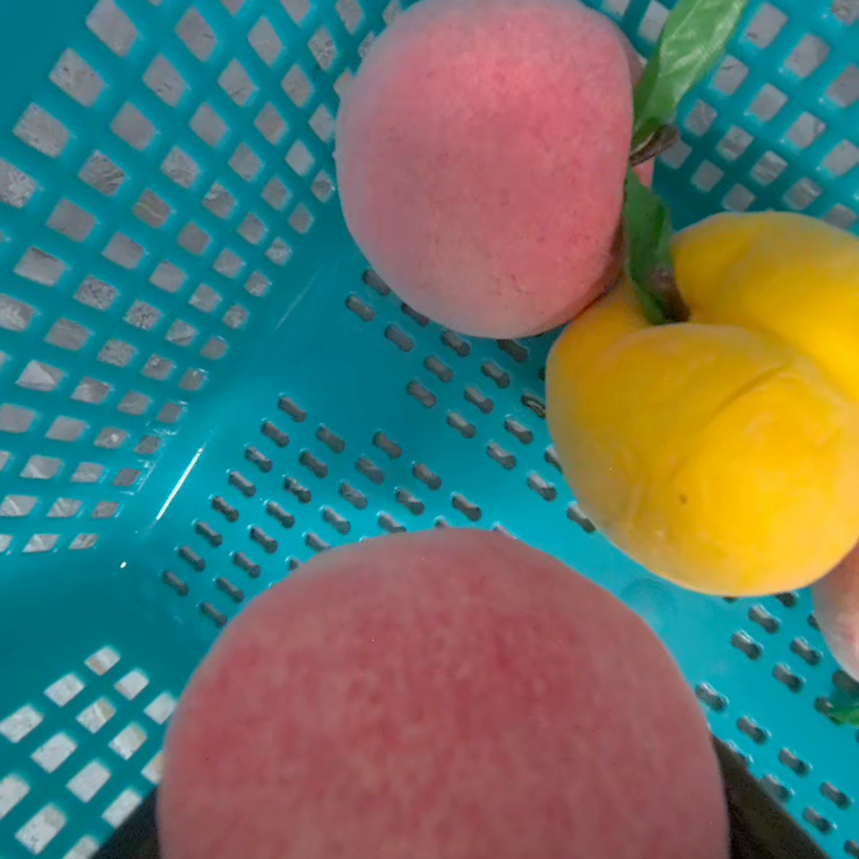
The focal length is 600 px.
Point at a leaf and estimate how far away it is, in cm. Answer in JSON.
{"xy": [706, 16], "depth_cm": 12.1}
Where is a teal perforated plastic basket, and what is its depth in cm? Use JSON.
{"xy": [21, 373], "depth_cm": 13.1}
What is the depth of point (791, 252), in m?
0.118
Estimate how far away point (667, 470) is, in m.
0.111
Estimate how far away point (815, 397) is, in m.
0.105
